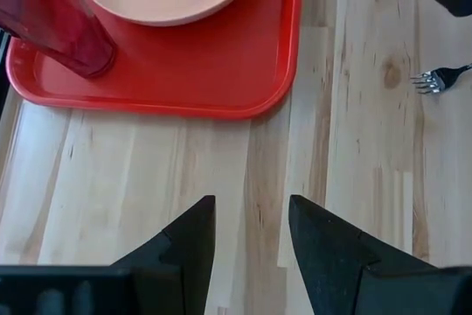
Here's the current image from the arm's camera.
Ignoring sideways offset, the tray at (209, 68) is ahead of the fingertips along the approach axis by 10.3 inches.
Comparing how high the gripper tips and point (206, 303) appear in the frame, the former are higher.
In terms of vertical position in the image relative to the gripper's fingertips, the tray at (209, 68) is further up.
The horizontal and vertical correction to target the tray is 1.4 inches left and 1.7 inches up.
